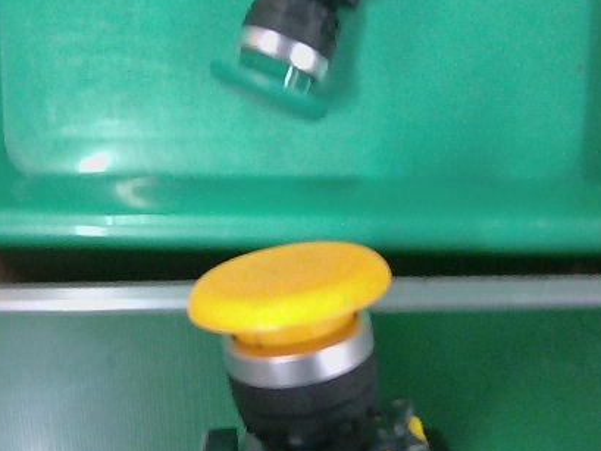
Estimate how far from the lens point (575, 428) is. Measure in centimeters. Looks like 17.3cm.
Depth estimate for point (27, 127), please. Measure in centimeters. Estimated at 23.1cm.
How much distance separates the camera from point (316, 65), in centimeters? I'd say 20.3cm.
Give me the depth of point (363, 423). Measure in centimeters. Somewhere near 13.7cm.
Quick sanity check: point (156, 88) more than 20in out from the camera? no
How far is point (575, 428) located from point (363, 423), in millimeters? I get 67mm.
